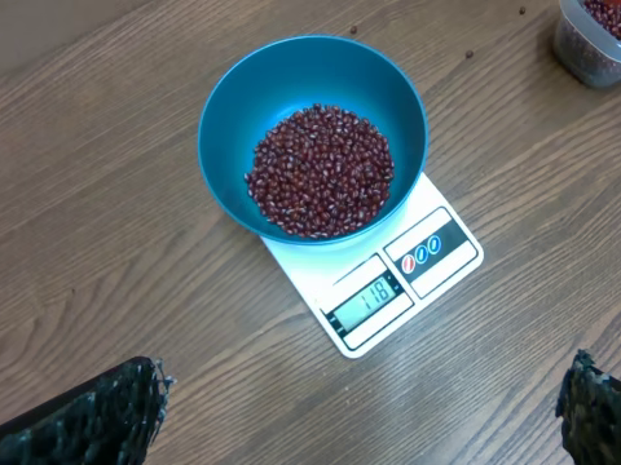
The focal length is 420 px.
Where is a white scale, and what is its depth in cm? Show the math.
Pixel: (370, 278)
Endpoints: (306, 301), (447, 203)
Size in the image = √((447 - 306)² + (301 - 203)²) = 172 px
Real size ≈ 15.0 cm
Depth = focal length × real size / size in the image = 420 × 15.0 / 172 = 36.6 cm
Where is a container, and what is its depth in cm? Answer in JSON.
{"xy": [603, 60], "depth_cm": 38.0}
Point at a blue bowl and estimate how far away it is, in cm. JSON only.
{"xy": [307, 70], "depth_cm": 34.8}
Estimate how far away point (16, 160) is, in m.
0.407
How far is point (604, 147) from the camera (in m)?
0.415
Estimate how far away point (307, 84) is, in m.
0.360
